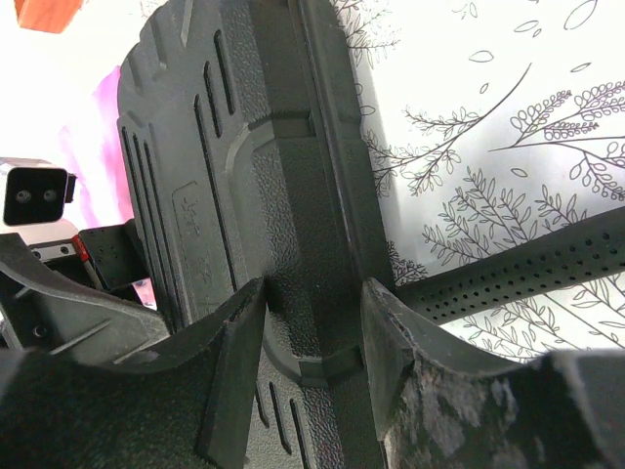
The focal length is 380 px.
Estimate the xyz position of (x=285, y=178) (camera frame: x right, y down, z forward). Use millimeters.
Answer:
(-11, -21, 133)

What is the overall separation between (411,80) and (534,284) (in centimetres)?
9.5

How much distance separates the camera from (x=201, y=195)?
0.18 m

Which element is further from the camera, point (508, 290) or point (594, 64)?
point (508, 290)

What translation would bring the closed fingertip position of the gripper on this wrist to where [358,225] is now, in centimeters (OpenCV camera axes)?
(1.8, -2.4, 0.2)

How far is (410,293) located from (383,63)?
0.10 m

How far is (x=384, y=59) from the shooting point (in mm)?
168

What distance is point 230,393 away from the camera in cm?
8.5

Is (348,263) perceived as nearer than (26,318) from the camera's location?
Yes

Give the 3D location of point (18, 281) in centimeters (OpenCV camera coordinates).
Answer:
(-16.4, 2.4, 20.8)

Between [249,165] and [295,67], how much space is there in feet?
0.13

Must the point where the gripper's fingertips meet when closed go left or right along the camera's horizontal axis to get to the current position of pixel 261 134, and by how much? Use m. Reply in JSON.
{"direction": "left", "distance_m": 0.019}

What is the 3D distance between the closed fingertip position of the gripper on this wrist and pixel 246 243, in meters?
0.03

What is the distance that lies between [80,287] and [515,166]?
22.2 centimetres

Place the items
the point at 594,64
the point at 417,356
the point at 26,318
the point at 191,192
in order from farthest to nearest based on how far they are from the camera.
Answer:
the point at 26,318
the point at 191,192
the point at 594,64
the point at 417,356

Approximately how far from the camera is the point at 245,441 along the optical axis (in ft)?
0.33

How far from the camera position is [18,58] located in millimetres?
589

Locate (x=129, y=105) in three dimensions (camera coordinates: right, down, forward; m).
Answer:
(-0.105, -0.075, 0.213)

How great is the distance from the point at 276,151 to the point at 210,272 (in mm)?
77

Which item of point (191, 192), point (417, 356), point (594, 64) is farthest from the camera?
point (191, 192)

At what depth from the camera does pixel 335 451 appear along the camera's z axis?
0.465 feet

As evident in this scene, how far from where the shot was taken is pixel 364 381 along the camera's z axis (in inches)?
5.82

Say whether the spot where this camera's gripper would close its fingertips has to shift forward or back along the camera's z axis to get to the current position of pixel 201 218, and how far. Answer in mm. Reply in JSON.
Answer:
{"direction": "forward", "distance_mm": 30}

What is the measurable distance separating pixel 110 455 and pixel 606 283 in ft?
0.47

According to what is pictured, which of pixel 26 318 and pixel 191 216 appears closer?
pixel 191 216

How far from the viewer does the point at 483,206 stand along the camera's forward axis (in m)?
0.15

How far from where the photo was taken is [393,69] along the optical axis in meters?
0.17
